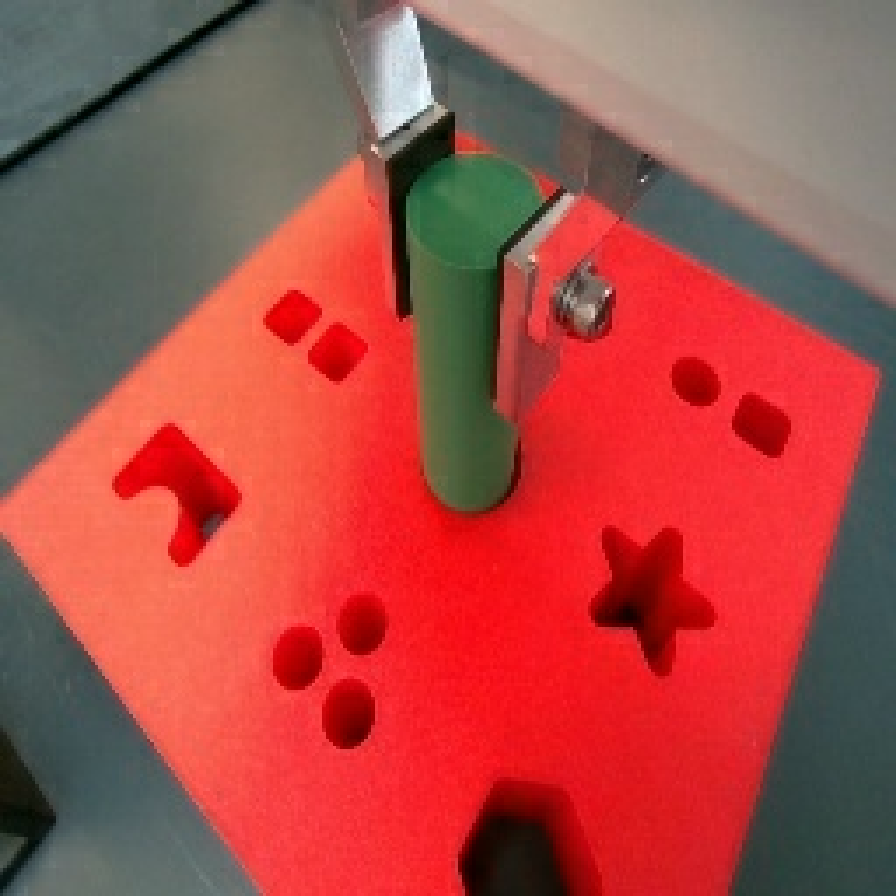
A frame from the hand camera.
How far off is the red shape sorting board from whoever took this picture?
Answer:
15.7 centimetres
